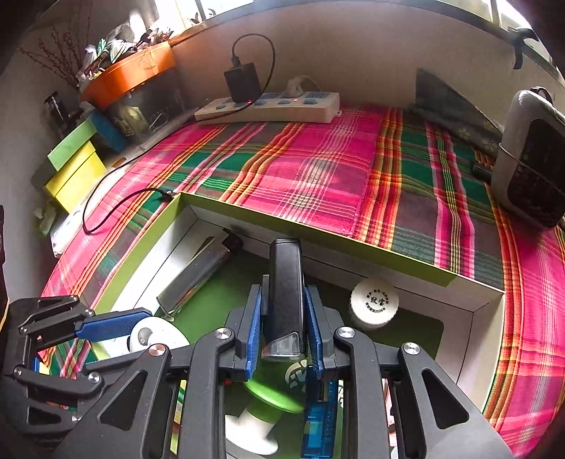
The camera sees the spot at (338,64) at a depth of 0.266 metres.
In this image, the depth of the spot at (224,172) is roughly 0.229 metres.
Between the spot at (409,270) and the spot at (201,209), the greater distance from the camera belongs to the spot at (201,209).
The difference in camera distance, the spot at (177,134) minus the spot at (315,186), is 0.168 metres.
The distance from the camera to the spot at (263,79) is 0.339 metres.
